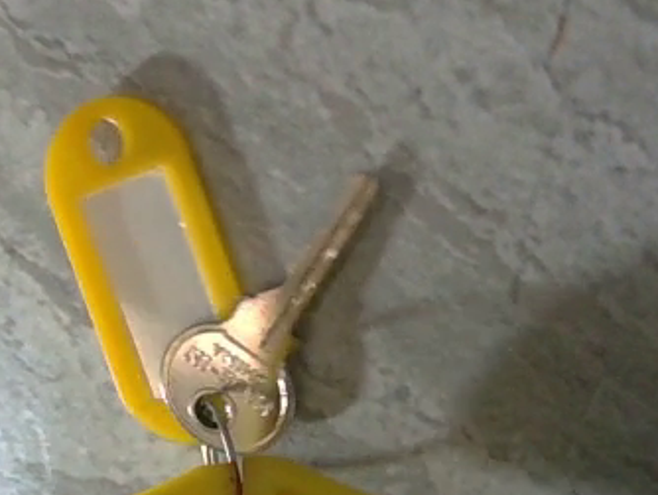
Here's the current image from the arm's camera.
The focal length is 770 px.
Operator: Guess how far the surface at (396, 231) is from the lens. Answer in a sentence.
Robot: The surface at (396, 231) has a depth from the camera of 0.091 m.
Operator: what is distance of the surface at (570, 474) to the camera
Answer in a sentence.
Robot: Seen from the camera, the surface at (570, 474) lies at a depth of 0.090 m.
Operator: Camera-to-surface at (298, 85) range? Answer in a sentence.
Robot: The picture puts the surface at (298, 85) at a depth of 0.091 m.
